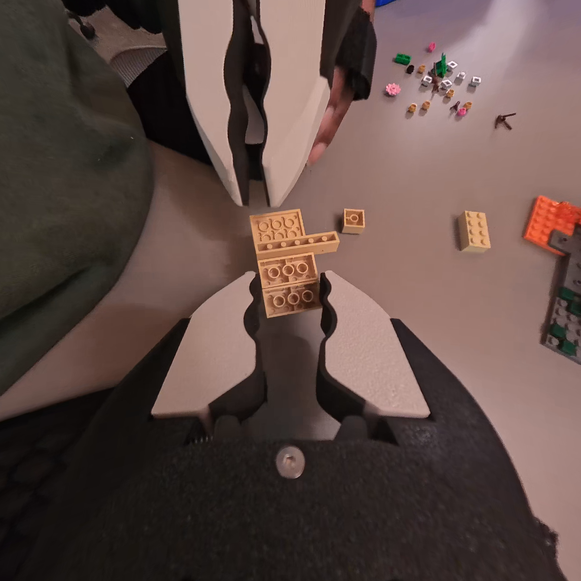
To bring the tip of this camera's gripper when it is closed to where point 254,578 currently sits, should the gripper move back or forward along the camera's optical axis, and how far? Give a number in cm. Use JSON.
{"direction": "back", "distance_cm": 10.8}

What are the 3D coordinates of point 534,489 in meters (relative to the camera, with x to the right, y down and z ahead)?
(0.145, 0.118, 0.145)

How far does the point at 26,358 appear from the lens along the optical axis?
0.500 ft

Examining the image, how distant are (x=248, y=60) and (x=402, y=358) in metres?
0.15

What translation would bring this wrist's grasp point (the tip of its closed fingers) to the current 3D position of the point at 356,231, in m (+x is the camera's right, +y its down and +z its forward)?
(0.052, -0.038, 0.049)

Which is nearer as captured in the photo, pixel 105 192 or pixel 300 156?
pixel 300 156

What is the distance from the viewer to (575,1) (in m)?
0.32

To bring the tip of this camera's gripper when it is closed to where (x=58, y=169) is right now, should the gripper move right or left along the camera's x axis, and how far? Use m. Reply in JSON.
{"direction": "left", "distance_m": 0.141}

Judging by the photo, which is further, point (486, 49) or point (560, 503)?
point (486, 49)

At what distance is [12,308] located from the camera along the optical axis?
0.13 meters

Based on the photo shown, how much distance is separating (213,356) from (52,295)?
0.465 ft

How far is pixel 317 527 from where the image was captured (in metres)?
0.04

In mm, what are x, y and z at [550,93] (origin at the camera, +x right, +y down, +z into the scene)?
(279, -212, 262)

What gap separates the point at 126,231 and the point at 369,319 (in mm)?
180

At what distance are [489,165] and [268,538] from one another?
0.31m

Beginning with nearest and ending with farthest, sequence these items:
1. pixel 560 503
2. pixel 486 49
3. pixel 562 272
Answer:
1. pixel 560 503
2. pixel 562 272
3. pixel 486 49

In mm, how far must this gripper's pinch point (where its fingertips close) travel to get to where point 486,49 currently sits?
382

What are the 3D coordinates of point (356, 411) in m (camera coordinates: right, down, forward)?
(0.018, 0.033, 0.066)

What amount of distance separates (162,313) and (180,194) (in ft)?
0.34

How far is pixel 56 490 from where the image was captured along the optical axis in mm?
123

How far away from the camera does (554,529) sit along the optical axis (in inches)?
5.45

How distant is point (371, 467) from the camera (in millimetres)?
49

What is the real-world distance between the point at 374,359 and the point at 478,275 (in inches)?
6.63

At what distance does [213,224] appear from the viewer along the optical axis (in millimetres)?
199

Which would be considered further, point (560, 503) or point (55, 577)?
point (560, 503)

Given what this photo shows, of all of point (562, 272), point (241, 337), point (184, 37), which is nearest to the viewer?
point (241, 337)

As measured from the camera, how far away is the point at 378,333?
0.09 meters
